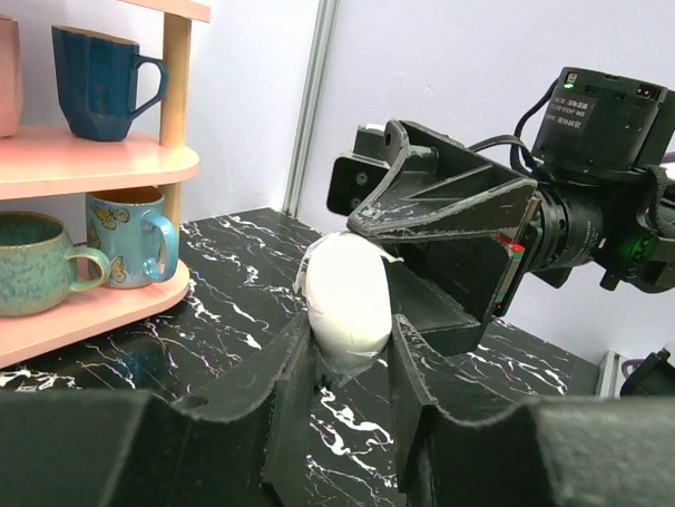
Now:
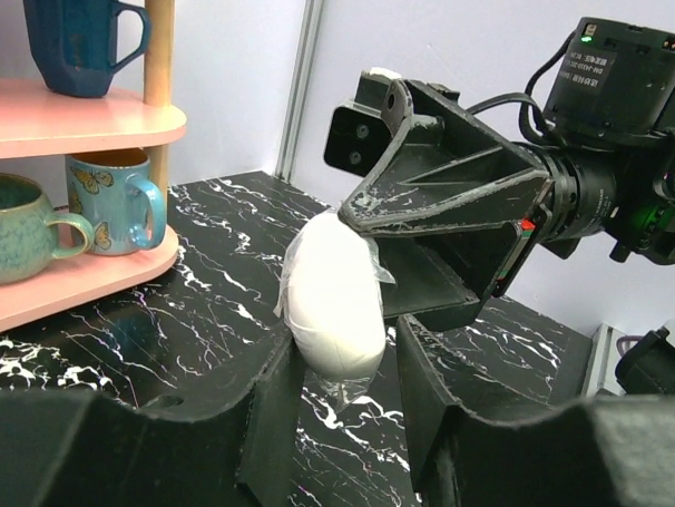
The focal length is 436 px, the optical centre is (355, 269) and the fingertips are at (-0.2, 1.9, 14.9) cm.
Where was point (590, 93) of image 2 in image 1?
[574, 133]
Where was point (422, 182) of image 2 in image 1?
[422, 197]
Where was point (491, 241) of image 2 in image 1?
[486, 265]
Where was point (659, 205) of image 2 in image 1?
[644, 236]
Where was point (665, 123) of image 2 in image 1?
[644, 160]
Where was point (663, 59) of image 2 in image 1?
[638, 104]
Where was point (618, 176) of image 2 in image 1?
[604, 209]
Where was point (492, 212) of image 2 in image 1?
[489, 219]
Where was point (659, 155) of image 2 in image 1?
[641, 190]
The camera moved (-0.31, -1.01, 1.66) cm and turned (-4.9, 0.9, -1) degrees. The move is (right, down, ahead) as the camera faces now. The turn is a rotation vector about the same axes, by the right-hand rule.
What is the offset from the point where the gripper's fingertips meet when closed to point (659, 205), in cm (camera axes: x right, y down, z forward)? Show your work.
Match in image 1: (644, 236)
Lens distortion: too large to triangulate
Estimated depth ≈ 24.1 cm
Right of the camera ≈ 17.1 cm
Down from the camera ≈ -3.6 cm
Offset = (right, down, depth) - fingertips = (17.1, -3.6, 24.1) - (-0.2, 1.9, 14.9) = (17.3, -5.5, 9.2) cm
Would closing now pinch that exact spot? no
